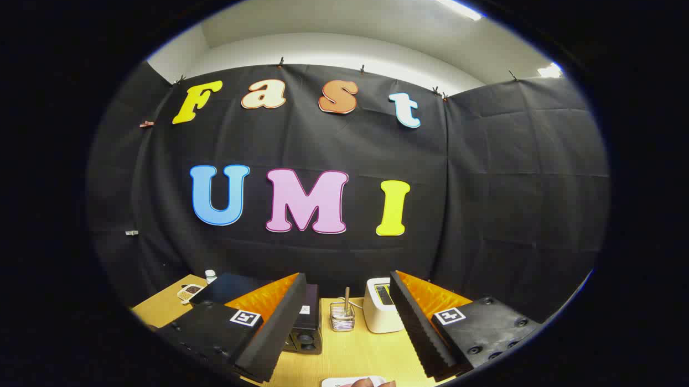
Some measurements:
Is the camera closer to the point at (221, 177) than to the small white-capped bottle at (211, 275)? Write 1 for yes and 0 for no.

0

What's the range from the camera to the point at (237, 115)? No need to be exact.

Approximately 29 inches.

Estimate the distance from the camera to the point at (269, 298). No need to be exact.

Roughly 4 inches from the viewpoint.

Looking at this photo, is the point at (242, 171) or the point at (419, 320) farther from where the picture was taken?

The point at (242, 171) is further away.

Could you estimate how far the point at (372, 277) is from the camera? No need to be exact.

I'd estimate 33 inches.

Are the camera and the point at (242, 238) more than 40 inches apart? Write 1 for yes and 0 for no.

0

